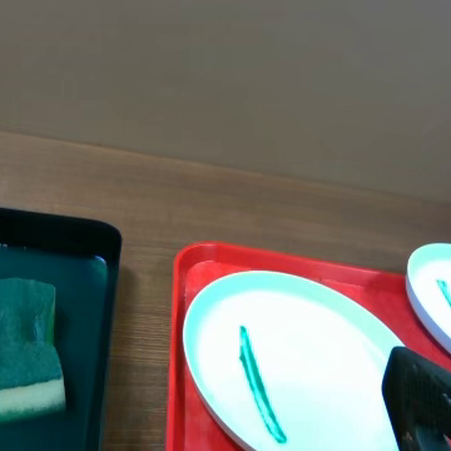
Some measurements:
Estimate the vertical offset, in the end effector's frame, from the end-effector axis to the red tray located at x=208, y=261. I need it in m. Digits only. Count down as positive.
0.136
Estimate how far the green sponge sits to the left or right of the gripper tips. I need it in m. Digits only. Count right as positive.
-0.096
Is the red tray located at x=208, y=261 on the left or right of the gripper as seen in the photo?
right
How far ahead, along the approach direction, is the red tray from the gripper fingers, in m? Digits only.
0.276
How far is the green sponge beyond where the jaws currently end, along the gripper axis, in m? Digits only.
0.105
